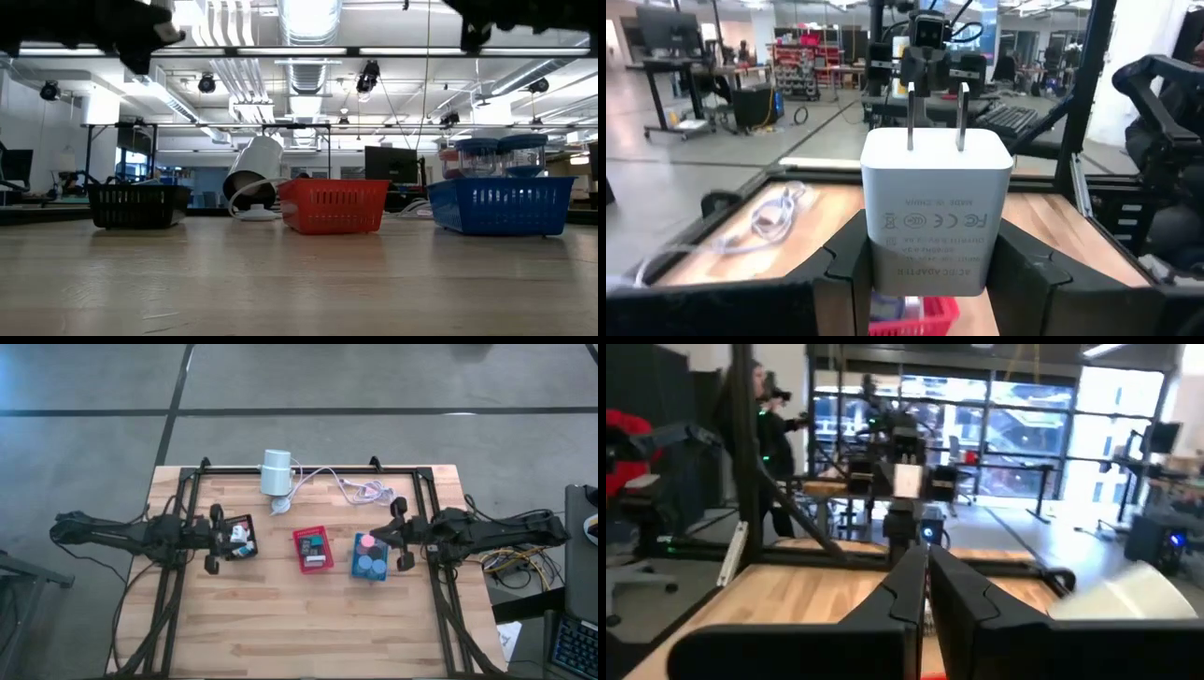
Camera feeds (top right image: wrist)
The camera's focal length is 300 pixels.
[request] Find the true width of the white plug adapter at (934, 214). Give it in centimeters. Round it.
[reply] Roughly 3 centimeters.
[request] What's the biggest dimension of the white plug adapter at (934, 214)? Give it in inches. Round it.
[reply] It's about 2 inches long.
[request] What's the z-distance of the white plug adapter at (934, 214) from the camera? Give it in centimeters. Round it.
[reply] Estimated at 7 centimeters.
